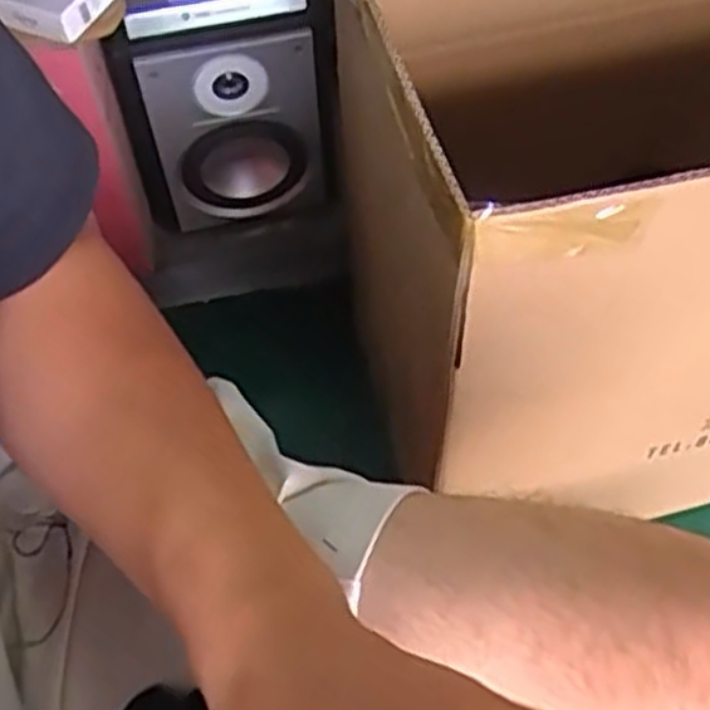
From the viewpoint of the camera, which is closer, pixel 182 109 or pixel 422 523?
pixel 422 523

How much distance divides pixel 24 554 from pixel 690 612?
28.8cm

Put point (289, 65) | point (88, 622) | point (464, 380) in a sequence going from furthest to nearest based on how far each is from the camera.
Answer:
point (289, 65) > point (464, 380) > point (88, 622)

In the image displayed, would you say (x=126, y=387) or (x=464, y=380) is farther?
(x=464, y=380)

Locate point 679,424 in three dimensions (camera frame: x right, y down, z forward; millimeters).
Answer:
(259, 54, 765)

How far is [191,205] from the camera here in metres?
0.917

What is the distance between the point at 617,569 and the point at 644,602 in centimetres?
1.7

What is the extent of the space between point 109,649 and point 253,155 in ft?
1.776

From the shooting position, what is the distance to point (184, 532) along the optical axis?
1.001ft

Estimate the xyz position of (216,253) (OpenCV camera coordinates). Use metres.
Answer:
(-0.145, -0.107, 0.991)

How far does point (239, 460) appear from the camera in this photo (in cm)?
34.8

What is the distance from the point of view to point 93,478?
353 mm

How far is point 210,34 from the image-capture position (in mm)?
763

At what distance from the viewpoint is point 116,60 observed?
757 millimetres

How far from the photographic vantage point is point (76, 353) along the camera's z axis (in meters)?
0.380

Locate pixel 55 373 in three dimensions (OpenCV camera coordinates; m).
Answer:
(-0.118, 0.007, 0.379)

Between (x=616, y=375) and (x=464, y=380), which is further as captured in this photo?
(x=616, y=375)

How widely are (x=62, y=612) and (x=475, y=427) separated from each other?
0.327m

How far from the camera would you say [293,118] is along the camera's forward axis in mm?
840

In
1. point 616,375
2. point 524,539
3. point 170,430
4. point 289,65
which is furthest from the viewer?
point 289,65

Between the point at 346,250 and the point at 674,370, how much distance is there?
0.361 metres

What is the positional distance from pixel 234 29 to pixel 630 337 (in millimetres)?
402

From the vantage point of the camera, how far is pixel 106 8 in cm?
68.9
